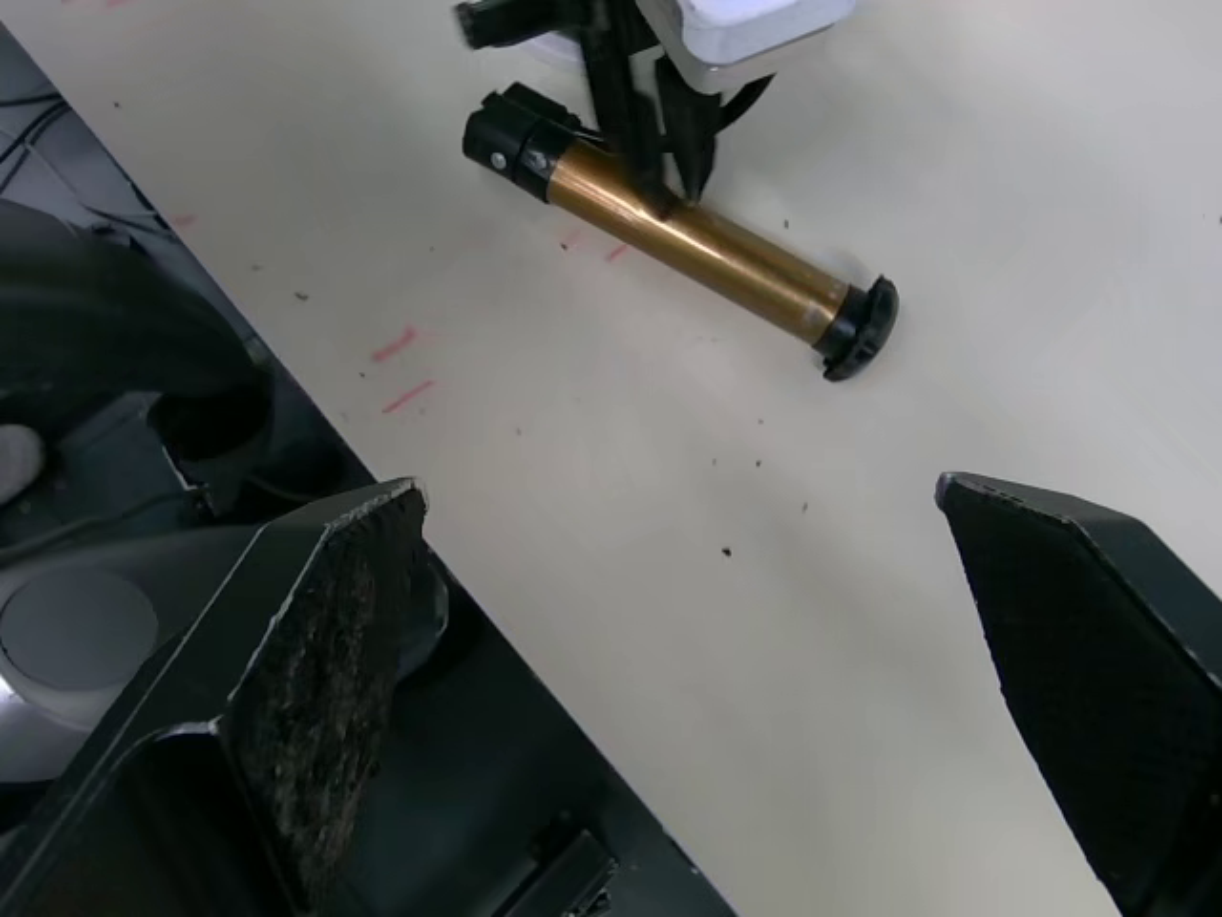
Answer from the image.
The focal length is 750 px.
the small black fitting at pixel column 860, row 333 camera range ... 27.8 centimetres
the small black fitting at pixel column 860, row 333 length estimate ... 4.3 centimetres
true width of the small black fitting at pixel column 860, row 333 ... 2.0 centimetres
